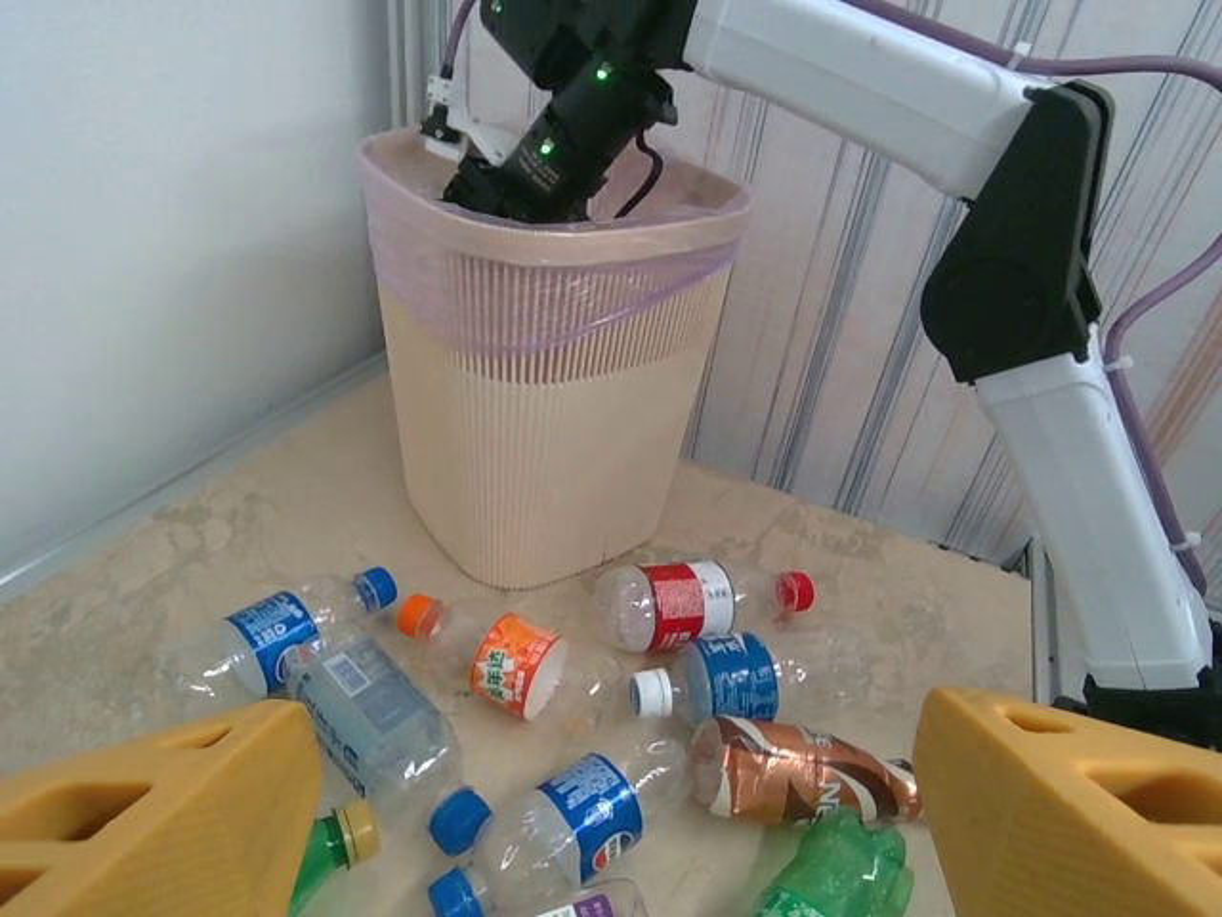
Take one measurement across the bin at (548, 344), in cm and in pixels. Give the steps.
Physical span ≈ 22.7 cm
Opposite edges: (390, 354), (700, 381)
Span in the image = sqrt((700 - 390)^2 + (381 - 354)^2) = 311 px
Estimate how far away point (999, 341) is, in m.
0.368
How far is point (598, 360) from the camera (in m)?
0.477
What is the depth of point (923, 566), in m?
0.682
